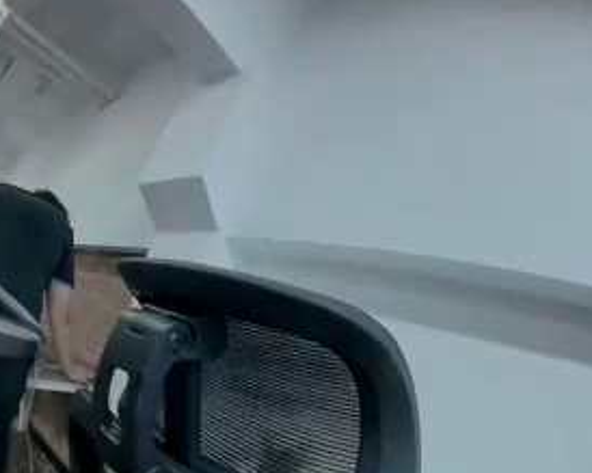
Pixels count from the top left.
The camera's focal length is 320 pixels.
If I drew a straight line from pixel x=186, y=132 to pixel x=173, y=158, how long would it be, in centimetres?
13.0
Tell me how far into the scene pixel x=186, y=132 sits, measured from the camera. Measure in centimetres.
140.2
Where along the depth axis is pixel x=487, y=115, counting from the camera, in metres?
0.986
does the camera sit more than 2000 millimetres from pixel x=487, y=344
no
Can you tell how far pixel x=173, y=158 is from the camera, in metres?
1.356
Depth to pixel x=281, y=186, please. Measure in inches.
48.7
